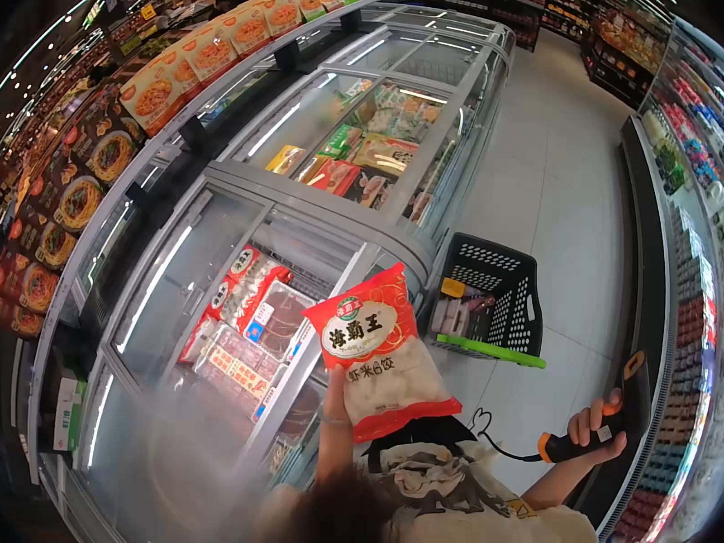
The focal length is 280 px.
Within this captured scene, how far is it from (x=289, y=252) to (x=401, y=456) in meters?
0.70

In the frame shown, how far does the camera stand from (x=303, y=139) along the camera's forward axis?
1167 mm

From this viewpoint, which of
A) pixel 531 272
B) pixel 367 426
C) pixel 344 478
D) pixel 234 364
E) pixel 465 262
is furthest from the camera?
pixel 465 262

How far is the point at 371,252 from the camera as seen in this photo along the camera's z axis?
659mm

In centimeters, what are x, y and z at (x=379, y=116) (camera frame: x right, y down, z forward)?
(8.0, -71.4, 114.4)

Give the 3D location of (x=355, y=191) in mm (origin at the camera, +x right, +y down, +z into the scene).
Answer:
(-24, -291, 987)

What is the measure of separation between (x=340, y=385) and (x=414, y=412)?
0.11 metres

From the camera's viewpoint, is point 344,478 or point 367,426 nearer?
point 344,478

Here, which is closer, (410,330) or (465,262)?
(410,330)

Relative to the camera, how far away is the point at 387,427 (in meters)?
0.36

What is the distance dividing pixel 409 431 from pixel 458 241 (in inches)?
29.04

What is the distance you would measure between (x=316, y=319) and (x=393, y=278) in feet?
0.42

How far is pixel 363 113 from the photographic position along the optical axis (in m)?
1.16

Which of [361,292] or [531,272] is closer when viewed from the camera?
[361,292]

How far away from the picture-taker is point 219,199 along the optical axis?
2.838ft

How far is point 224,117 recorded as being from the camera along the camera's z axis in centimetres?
89.9

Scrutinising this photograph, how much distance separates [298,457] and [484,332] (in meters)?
1.02

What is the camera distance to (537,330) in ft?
2.57

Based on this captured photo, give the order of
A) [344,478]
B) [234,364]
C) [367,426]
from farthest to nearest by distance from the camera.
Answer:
1. [234,364]
2. [367,426]
3. [344,478]

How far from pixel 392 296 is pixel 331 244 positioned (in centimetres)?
38.7

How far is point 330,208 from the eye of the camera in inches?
27.70

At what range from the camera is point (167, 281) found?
2.578ft

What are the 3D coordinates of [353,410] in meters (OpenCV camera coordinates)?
(-0.013, 0.200, 0.365)
